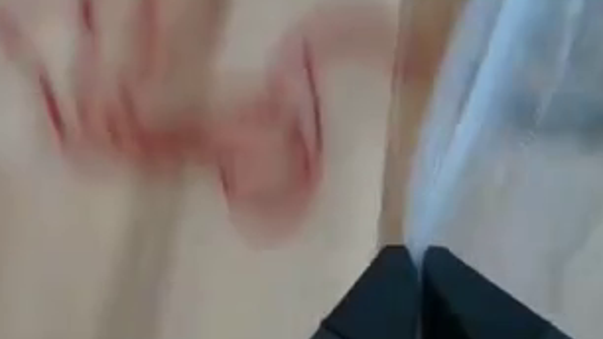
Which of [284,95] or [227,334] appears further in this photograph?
[284,95]

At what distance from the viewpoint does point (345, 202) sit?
0.711 feet

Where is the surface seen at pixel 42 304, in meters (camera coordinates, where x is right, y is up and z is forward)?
(-0.084, -0.044, 0.216)

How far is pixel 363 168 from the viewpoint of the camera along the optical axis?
0.221 meters

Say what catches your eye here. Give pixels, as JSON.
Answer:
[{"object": "clear plastic bag", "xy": [572, 184]}]

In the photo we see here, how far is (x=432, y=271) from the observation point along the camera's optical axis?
0.091 m

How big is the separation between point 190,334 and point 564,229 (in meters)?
0.126

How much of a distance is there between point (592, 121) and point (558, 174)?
0.082 feet

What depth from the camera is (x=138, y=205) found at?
22.4cm

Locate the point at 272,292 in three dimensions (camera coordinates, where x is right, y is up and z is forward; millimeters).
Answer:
(-9, -40, 209)

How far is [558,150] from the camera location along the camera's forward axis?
21.3 cm

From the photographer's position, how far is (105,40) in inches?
9.82

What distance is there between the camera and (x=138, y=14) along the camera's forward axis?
0.252 meters

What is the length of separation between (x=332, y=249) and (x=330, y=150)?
0.115 ft

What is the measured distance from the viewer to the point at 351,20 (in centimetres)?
24.1

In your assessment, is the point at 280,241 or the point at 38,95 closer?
the point at 280,241

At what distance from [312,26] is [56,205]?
11.2 centimetres

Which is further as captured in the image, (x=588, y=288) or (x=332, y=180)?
(x=332, y=180)
